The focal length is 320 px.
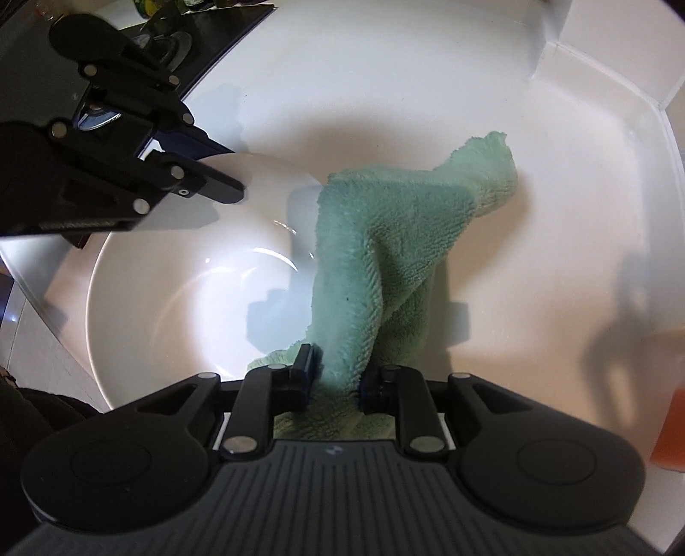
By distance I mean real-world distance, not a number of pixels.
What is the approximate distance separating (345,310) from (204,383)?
0.057 m

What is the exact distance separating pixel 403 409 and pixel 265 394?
1.42 inches

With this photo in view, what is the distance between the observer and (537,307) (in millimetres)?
235

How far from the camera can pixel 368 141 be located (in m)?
0.298

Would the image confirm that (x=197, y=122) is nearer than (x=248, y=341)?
No

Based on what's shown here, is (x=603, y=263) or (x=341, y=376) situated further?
(x=603, y=263)

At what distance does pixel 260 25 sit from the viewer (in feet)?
1.293

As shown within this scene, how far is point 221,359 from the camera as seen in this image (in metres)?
0.250

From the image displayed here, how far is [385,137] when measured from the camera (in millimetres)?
297

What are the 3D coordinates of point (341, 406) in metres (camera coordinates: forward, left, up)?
(0.107, -0.003, -0.043)

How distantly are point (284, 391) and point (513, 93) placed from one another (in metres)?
0.421

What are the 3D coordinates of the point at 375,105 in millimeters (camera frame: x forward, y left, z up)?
(311, -49, 201)

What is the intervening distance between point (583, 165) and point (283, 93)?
0.371 metres

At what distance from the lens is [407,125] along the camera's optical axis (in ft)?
0.980

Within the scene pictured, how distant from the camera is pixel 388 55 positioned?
1.095 ft

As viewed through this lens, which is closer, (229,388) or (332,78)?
(229,388)

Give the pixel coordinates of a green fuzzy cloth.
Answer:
(377, 223)

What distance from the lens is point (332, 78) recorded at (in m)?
0.331

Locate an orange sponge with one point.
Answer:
[668, 432]

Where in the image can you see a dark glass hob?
(240,21)

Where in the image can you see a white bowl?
(171, 299)
